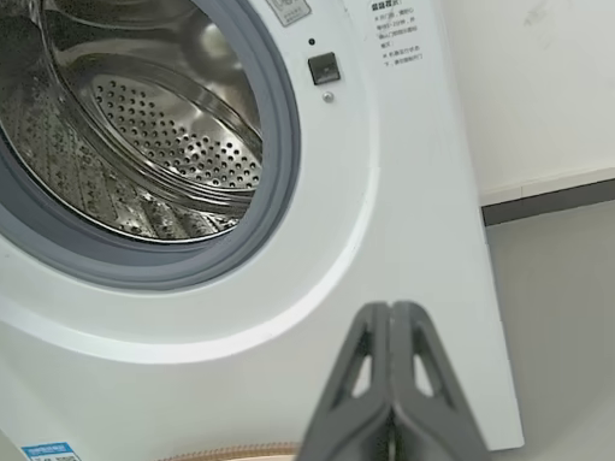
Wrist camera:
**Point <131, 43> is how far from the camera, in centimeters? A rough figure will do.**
~90 centimeters

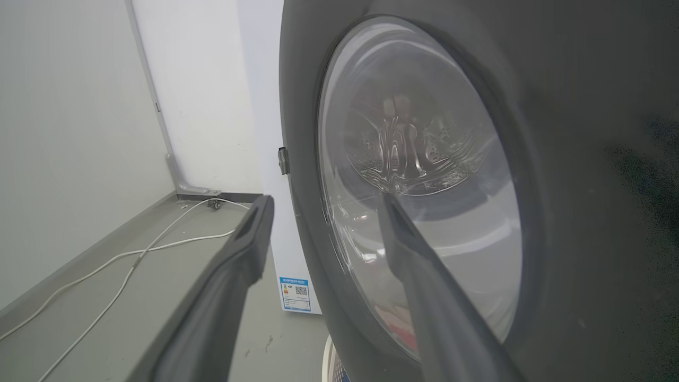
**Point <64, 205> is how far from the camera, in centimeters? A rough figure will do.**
~76 centimeters

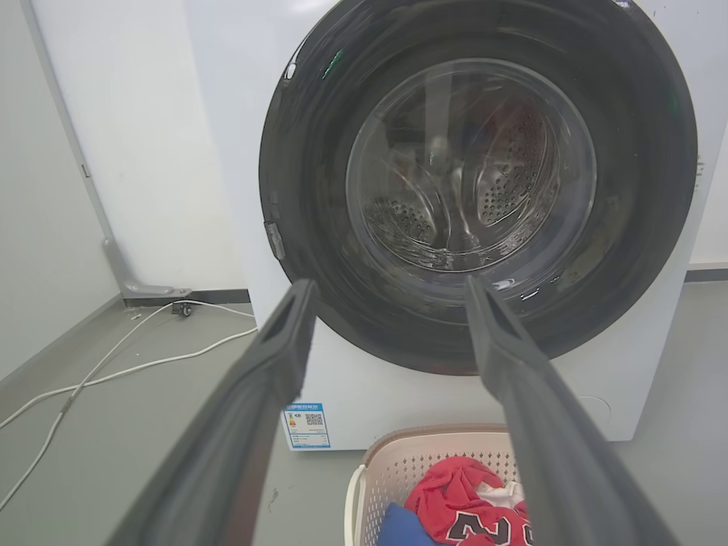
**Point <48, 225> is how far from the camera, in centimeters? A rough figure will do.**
~102 centimeters

